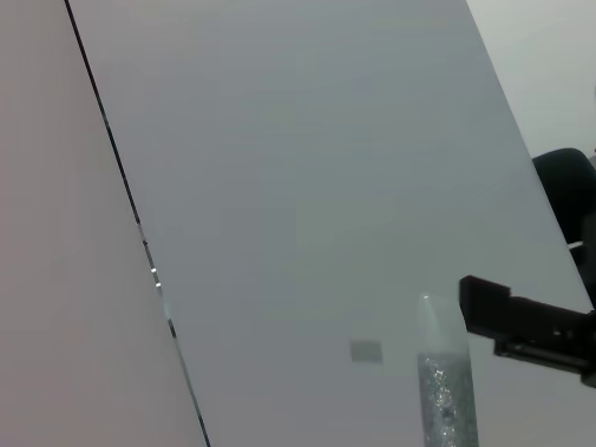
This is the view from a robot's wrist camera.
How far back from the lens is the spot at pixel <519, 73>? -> 2.457 metres.
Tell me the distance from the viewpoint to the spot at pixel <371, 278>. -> 0.684 metres.
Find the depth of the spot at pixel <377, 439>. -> 0.680 metres.
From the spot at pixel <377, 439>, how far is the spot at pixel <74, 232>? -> 0.348 metres.
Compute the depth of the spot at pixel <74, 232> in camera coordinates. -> 0.689 metres.
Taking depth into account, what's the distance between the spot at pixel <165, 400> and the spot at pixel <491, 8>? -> 2.157 metres.
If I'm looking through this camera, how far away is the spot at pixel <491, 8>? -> 2.498 metres.
